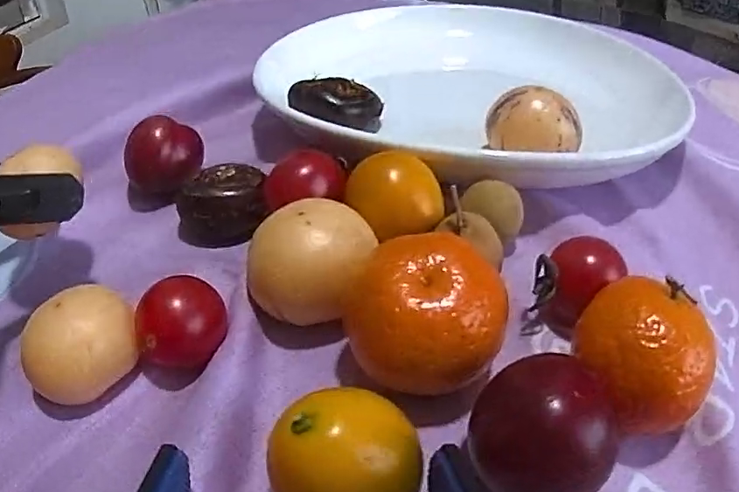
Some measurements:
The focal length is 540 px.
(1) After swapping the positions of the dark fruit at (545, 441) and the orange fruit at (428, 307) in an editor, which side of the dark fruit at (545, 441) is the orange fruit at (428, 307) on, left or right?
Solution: right
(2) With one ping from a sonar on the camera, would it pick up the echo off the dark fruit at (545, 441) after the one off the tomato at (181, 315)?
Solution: no
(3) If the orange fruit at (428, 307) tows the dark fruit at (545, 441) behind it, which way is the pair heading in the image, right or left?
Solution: left
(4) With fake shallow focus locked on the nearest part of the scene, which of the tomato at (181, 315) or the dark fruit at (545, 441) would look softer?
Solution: the tomato
